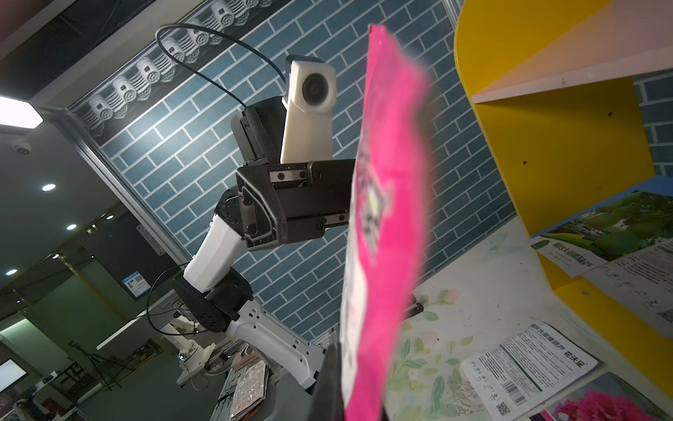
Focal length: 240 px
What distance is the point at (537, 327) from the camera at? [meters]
0.449 m.
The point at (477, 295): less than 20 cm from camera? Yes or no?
No.
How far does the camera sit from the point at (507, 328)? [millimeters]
482 mm.
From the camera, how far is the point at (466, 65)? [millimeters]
371 mm.
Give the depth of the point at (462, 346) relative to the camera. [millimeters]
508 mm.
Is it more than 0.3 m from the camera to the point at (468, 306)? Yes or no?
Yes.
